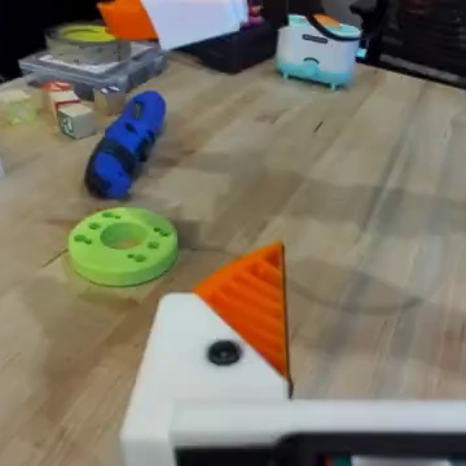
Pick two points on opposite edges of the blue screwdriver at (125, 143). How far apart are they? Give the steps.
Actual size ≈ 4.7 cm
Endpoints: (105, 133), (147, 154)
Apparent size = √((147 - 105)² + (154 - 133)²) = 47 px
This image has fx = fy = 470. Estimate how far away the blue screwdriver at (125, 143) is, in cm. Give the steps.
Depth = focal length · actual size / apparent size = 470 · 4.7 / 47 = 47.0 cm
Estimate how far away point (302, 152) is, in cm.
60.8
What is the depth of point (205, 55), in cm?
79.4
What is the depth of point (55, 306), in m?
0.358
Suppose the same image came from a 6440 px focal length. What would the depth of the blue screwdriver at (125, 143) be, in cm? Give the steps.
Depth = focal length · actual size / apparent size = 6440 · 4.7 / 47 = 644.0 cm
